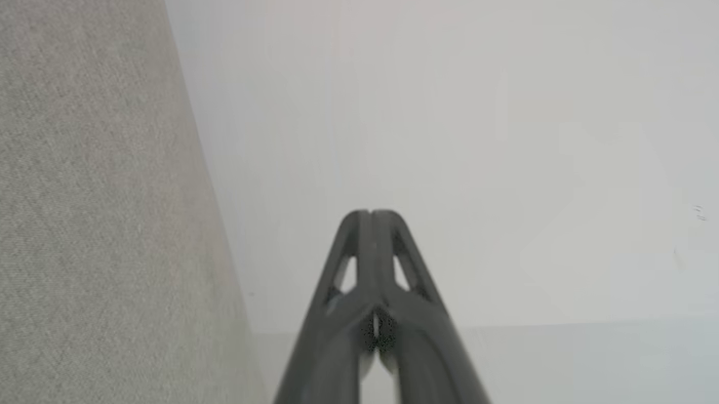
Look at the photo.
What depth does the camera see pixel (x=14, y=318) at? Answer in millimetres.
about 203 mm
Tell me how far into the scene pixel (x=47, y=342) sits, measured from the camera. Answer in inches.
about 8.7 in
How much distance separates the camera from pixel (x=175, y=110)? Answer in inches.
about 14.9 in
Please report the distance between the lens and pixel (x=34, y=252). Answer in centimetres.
about 21.2 cm
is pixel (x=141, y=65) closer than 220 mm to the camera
no
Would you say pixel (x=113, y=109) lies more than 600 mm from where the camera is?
no
